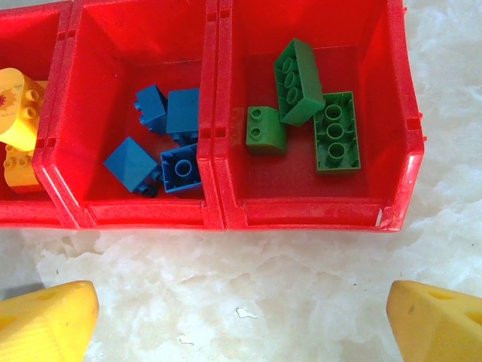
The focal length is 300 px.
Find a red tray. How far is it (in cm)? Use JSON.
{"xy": [101, 50], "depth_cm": 25.1}
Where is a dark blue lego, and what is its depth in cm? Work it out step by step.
Position in the image: (129, 162)
Opposite edges: (116, 150), (157, 190)
Size in the image = √((157 - 116)² + (190 - 150)²) = 57 px
Actual size ≈ 4.7 cm
Depth = focal length × actual size / size in the image = 300 × 4.7 / 57 = 24.7 cm
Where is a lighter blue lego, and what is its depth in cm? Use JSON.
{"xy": [178, 161], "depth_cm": 23.4}
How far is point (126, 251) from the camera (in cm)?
26.1
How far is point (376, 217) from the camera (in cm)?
19.6
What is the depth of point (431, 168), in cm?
23.3
